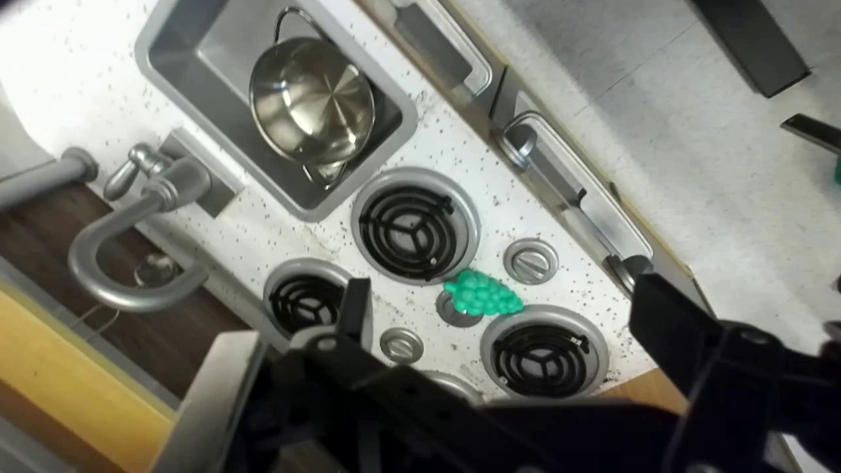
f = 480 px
(1) How about the pot at pixel (311,98), does it exceed 30 cm across?
Solution: no
(2) Calculate the distance from the sink at pixel (216,39) to the pot at pixel (311,98). Measure in centimeters.
Solution: 13.8 cm
